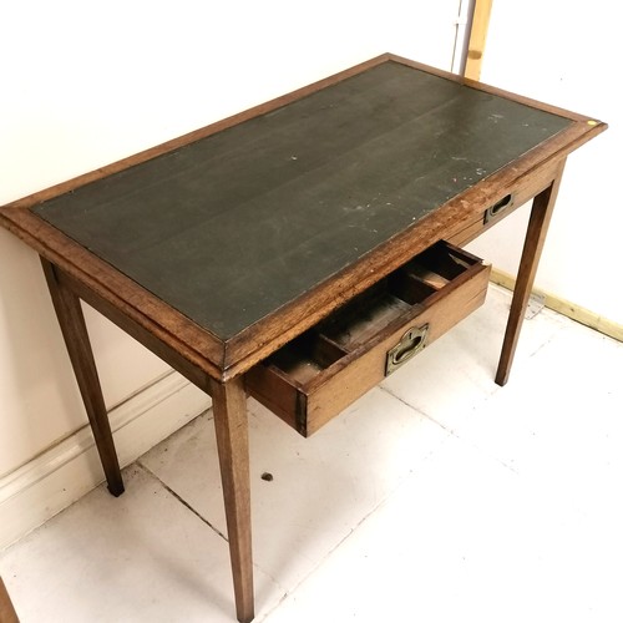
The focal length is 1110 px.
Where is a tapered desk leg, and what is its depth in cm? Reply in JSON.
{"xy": [84, 373], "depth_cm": 220.6}
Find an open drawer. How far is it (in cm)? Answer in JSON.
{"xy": [369, 338], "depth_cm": 189.9}
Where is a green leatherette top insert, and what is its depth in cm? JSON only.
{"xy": [295, 192], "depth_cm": 204.4}
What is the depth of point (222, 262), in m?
1.87
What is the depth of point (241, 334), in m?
1.74
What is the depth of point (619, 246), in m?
2.84
